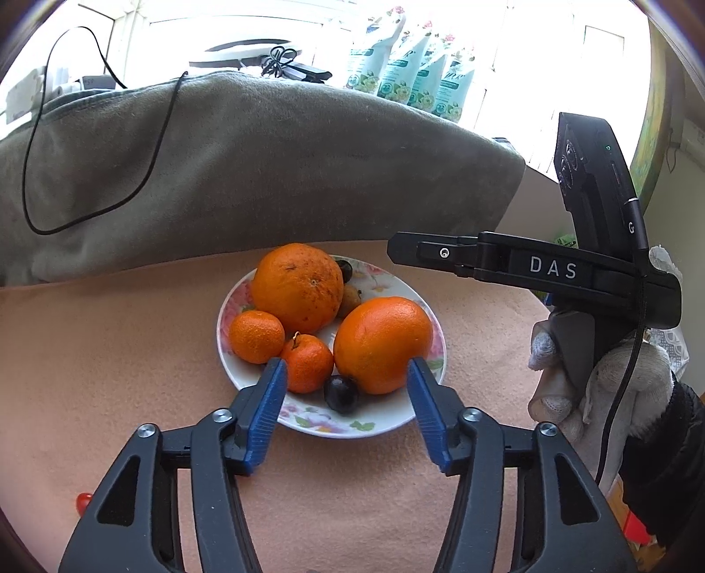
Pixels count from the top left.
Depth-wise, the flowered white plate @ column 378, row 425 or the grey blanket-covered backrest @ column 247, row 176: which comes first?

the flowered white plate

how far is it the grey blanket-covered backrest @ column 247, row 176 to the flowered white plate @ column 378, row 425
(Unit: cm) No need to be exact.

22cm

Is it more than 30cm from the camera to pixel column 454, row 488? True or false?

false

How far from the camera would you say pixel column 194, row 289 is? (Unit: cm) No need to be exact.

23cm

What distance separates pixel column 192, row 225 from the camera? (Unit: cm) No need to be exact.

21cm

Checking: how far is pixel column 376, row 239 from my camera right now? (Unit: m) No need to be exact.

0.35m

